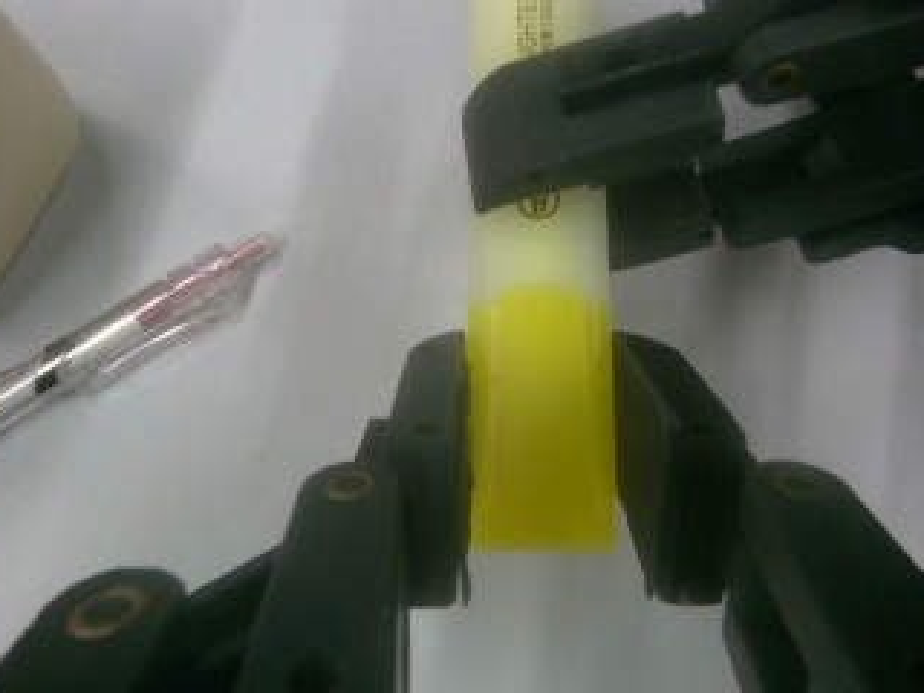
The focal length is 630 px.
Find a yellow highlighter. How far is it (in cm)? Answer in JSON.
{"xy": [541, 304], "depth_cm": 8.8}
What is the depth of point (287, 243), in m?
0.172
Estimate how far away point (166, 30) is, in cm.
18.1
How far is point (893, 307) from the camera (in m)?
0.188
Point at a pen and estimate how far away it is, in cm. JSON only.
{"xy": [180, 304], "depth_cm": 16.5}
